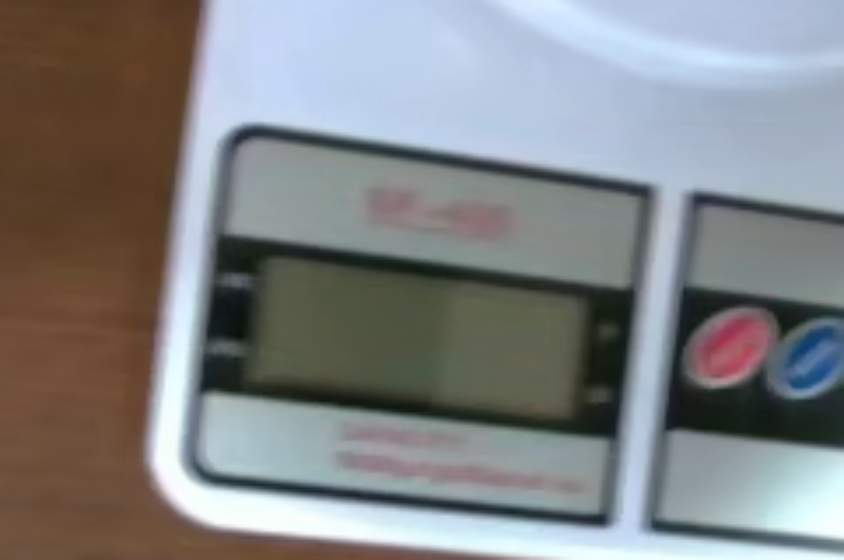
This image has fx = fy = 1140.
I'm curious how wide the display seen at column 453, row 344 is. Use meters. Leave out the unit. 0.021
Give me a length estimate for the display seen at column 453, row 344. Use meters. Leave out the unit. 0.052
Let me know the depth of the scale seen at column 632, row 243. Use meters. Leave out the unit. 0.186
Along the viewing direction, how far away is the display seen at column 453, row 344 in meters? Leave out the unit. 0.182
